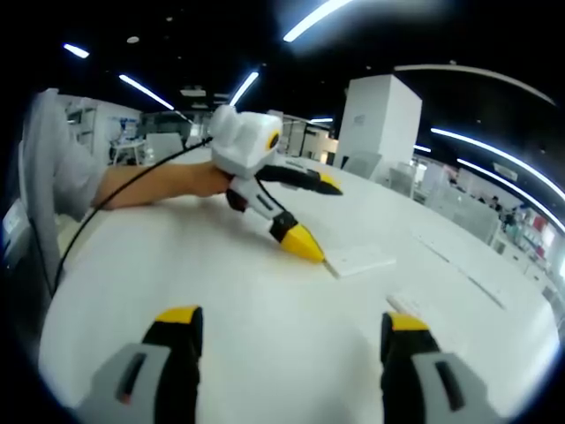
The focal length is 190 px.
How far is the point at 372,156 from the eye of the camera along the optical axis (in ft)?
4.167

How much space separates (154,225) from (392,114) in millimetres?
2340

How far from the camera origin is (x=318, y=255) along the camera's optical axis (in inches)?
7.90

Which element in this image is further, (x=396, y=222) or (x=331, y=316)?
(x=396, y=222)

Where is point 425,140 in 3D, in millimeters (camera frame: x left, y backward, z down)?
(-2905, -2837, -1755)

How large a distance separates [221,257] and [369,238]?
0.234 meters

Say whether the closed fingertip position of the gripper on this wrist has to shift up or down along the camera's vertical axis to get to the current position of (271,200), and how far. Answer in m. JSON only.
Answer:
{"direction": "up", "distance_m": 0.081}

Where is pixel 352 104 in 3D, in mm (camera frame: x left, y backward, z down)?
(-843, -1968, -1547)

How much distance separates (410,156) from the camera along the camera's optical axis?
2006 mm

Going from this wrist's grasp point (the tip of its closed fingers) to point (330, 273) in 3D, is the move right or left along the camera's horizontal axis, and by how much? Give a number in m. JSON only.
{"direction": "right", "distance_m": 0.035}

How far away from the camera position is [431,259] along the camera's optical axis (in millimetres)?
256

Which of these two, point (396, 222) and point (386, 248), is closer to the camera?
point (386, 248)

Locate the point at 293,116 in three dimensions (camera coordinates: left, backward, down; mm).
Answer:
(-134, -3957, -2575)

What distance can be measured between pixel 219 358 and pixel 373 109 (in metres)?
2.390

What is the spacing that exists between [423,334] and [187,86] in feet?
14.782

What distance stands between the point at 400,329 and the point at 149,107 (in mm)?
5192

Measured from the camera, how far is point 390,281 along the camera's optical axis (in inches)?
7.46

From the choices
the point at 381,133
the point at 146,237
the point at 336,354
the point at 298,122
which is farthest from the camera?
the point at 298,122

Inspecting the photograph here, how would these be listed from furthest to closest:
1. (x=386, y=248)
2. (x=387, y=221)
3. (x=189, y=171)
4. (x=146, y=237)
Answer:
(x=387, y=221) > (x=386, y=248) > (x=189, y=171) > (x=146, y=237)

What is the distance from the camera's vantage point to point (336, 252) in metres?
0.233

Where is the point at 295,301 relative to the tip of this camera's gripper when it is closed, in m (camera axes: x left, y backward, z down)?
(0.005, -0.020, 0.011)

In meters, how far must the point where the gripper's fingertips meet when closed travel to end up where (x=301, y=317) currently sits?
0.019

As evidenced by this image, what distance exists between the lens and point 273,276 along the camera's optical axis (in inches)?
6.87

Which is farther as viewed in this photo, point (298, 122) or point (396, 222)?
point (298, 122)

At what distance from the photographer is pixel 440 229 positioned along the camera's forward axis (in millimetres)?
451

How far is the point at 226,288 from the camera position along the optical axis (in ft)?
0.482

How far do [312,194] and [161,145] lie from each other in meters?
1.251
